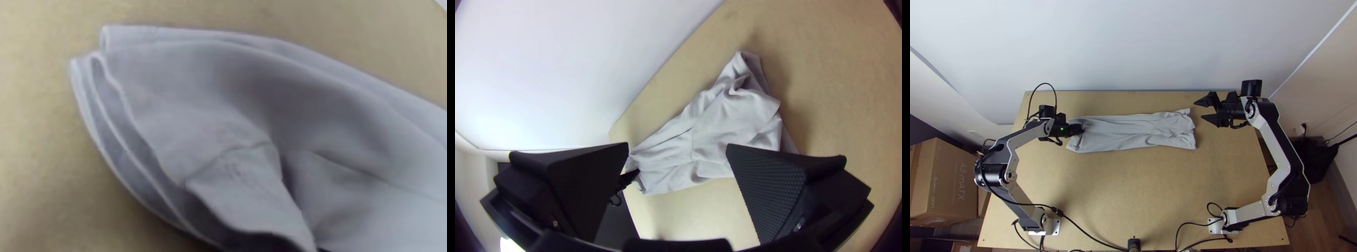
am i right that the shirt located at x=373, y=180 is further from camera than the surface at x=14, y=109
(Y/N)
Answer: Y
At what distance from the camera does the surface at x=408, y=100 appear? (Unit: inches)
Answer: 6.9 inches
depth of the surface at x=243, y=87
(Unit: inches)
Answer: 4.9 inches
